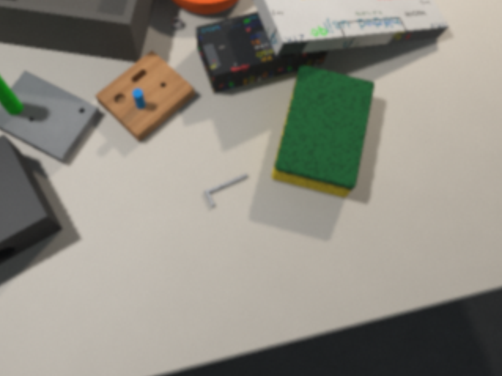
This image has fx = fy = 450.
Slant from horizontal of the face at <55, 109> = 0°
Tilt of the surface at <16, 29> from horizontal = 90°
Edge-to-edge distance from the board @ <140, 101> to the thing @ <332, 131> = 8.1 centimetres
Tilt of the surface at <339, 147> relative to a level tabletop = 0°
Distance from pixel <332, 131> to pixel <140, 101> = 15.5 centimetres
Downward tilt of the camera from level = 69°
